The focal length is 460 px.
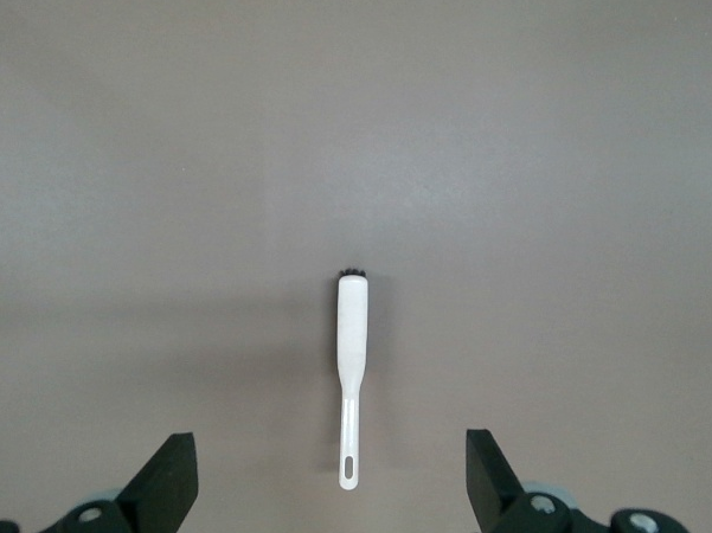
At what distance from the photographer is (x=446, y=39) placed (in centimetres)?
61.8

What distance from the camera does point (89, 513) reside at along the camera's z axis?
4.01 inches

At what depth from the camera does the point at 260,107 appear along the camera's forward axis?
62.1 centimetres

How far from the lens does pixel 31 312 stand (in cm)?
63.9

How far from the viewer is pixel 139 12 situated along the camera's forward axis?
0.607 meters

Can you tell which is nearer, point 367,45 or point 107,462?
point 367,45

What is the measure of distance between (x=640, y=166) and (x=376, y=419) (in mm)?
522

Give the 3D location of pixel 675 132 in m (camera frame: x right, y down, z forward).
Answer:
(0.450, -0.189, 0.635)

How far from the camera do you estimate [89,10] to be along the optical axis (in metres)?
0.605

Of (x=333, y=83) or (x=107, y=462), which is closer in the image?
(x=333, y=83)

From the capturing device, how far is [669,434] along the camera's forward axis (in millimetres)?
675

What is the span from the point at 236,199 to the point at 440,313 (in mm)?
326

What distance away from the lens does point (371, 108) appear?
2.047ft

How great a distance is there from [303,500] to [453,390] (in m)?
0.275

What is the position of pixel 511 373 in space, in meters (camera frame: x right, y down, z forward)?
(0.226, 0.156, 0.662)

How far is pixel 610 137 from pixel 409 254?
0.325 m

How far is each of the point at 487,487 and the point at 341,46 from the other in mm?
611

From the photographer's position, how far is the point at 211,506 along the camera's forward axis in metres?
0.670

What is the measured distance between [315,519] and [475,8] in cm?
76.1

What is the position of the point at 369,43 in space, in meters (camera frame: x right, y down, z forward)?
(0.017, -0.300, 0.616)
